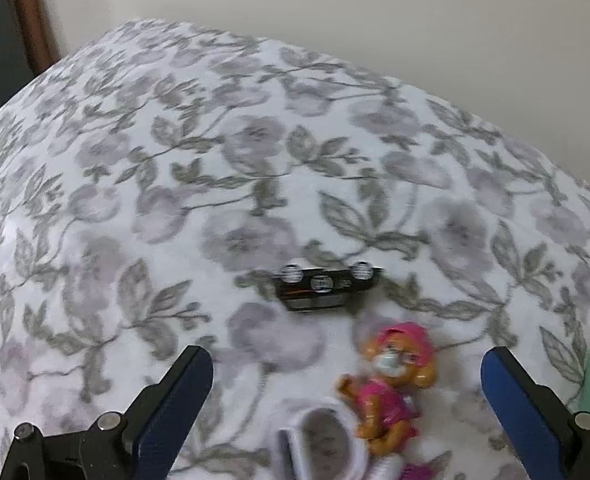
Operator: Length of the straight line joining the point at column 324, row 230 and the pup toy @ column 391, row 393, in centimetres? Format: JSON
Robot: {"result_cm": 13.2}
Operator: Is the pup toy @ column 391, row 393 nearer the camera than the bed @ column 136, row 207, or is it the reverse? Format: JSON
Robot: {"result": "pup toy"}
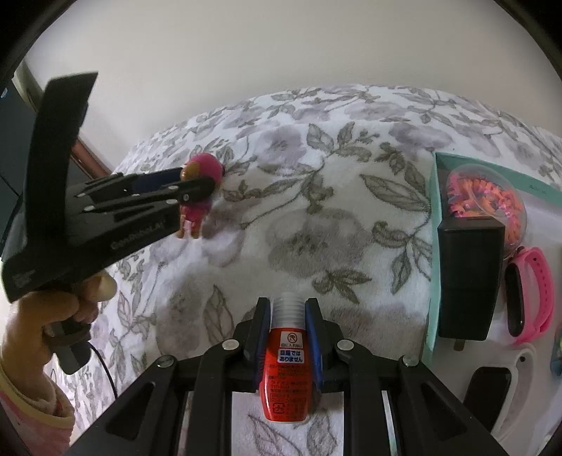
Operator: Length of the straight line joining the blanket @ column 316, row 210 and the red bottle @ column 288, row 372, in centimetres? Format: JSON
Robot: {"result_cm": 11.6}
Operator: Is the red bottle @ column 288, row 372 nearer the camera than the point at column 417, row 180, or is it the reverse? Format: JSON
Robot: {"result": "red bottle @ column 288, row 372"}
